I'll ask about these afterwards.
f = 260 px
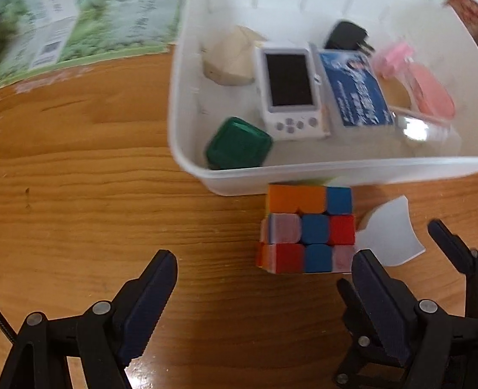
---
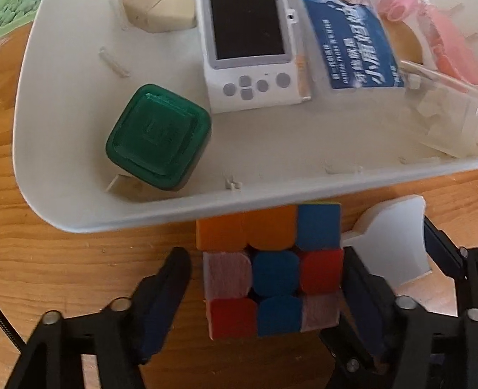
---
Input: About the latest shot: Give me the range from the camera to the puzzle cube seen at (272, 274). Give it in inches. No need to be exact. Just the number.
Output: 4
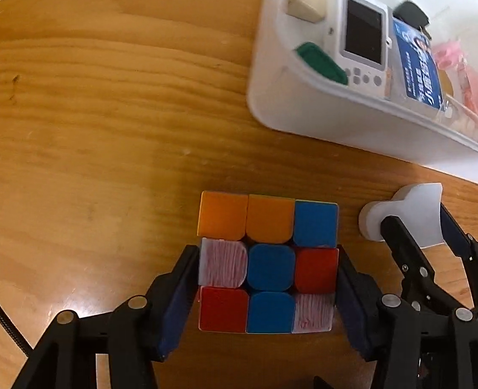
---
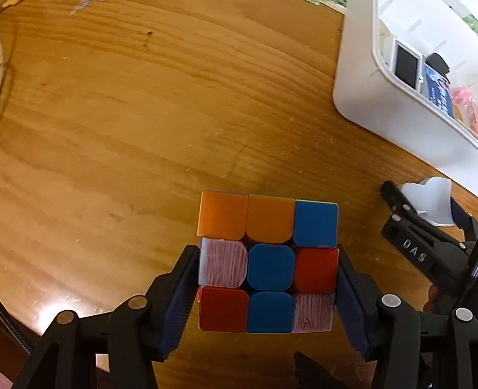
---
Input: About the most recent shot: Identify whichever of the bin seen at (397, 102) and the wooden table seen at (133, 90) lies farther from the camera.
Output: wooden table
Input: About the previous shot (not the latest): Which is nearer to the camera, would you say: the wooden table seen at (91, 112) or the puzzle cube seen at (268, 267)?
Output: puzzle cube
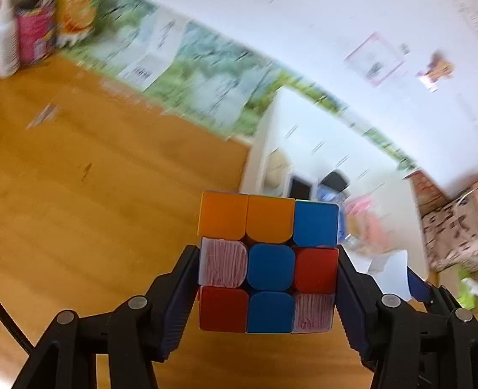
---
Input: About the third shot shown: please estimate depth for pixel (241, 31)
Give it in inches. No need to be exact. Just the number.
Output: 6
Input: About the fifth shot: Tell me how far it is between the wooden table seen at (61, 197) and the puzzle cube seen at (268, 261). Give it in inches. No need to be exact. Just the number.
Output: 10
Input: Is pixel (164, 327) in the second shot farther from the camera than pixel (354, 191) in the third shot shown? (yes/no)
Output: no
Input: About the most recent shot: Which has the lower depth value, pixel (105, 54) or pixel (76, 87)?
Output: pixel (76, 87)
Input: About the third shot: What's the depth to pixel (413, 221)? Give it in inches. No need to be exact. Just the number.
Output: 6
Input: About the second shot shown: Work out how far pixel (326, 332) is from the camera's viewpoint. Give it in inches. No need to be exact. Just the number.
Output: 5
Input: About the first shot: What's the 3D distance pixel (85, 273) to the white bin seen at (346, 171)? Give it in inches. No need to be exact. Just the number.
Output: 9
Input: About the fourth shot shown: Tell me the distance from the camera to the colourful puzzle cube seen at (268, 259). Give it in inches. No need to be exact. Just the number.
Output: 4
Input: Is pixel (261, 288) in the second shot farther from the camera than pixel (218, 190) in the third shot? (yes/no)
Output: no
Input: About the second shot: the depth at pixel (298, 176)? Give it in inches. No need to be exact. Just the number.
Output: 6
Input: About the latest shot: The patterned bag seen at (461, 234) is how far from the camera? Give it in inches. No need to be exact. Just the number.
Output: 16
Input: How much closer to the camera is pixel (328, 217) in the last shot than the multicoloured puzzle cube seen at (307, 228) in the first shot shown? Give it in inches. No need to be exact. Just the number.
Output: 2
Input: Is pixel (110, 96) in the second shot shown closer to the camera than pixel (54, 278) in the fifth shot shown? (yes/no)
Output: yes
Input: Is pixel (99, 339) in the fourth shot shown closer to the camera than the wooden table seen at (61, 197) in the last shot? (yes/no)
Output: yes
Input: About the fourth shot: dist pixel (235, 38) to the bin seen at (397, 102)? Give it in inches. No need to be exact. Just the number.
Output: 6
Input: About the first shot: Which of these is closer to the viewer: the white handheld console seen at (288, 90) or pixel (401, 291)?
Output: pixel (401, 291)
